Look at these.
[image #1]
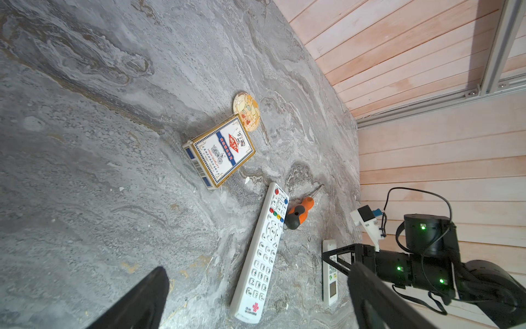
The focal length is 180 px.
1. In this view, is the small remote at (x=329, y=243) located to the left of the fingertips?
no
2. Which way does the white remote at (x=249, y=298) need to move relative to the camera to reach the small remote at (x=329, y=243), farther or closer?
farther
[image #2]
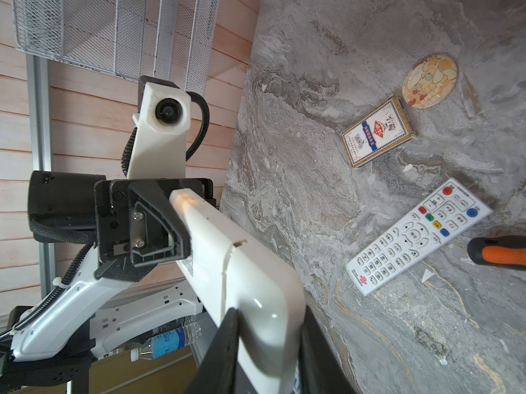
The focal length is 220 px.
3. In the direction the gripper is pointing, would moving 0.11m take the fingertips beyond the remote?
no
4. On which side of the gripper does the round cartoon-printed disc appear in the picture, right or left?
right
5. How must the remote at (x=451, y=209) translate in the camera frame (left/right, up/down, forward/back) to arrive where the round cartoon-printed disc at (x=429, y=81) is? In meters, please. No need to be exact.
left: 0.00, up: 0.15, forward: 0.03
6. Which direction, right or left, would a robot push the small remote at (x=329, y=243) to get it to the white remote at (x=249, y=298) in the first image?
left
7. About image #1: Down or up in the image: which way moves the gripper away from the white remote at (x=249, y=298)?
up
